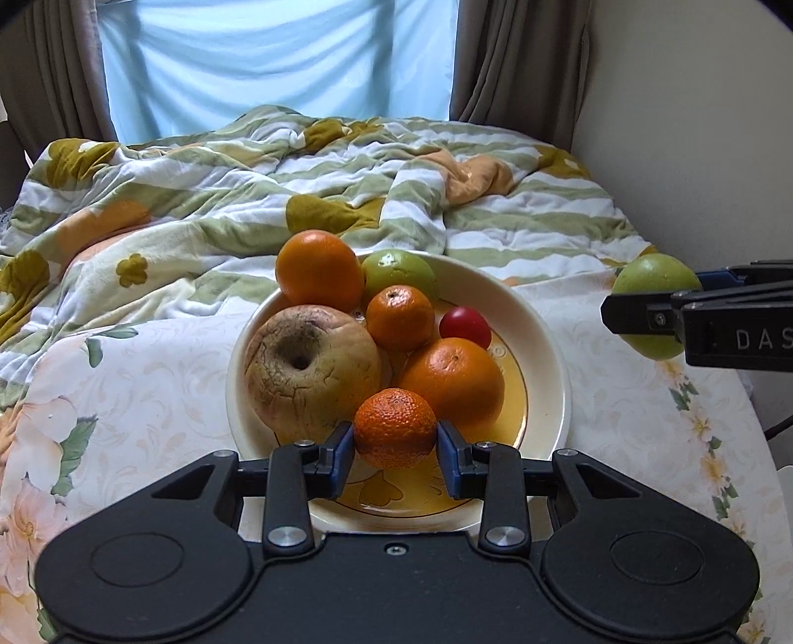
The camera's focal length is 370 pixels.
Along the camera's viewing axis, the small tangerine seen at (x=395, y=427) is 5.2 in out.
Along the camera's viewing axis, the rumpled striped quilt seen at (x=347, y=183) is 28.4 in out.
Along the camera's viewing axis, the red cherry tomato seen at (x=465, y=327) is 8.9 in out.
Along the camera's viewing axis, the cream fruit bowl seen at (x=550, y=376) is 8.2 in out.
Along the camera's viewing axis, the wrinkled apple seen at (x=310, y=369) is 6.5 in out.
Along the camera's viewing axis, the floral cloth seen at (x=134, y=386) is 8.5 in out.
